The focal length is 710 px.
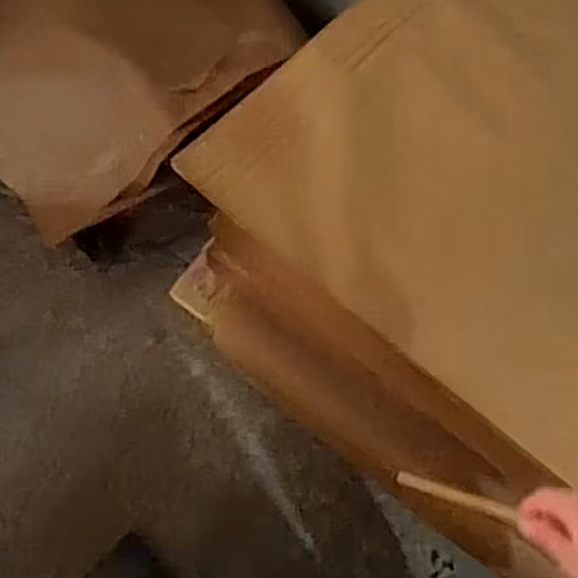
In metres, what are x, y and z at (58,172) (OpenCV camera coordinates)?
(-0.460, -0.237, 1.432)

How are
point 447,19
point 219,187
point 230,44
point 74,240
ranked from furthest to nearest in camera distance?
point 74,240 > point 230,44 > point 447,19 > point 219,187

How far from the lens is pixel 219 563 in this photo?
4.368ft

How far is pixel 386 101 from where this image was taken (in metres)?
0.89

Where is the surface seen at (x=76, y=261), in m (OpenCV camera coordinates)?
(-0.431, -0.062, 1.470)

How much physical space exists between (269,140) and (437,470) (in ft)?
1.45

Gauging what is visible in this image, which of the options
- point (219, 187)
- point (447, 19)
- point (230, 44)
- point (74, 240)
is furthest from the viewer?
point (74, 240)

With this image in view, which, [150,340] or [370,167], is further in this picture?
[150,340]

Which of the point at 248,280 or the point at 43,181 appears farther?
the point at 43,181

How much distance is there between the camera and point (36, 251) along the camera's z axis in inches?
59.13

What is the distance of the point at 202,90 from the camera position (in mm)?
1291

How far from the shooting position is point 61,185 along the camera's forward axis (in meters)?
1.44

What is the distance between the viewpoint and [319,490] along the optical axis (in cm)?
134.9

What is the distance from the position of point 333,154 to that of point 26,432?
2.903ft

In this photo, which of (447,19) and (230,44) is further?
(230,44)

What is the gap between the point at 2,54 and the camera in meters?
1.38

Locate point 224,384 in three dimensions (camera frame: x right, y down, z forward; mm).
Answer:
(-123, 180, 1403)

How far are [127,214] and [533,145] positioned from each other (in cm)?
83.1

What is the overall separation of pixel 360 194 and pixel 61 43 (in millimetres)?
785

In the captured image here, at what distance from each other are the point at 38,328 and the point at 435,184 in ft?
3.07

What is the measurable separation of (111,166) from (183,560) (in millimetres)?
748

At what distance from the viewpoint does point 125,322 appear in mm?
1444

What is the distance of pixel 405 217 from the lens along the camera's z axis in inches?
34.51
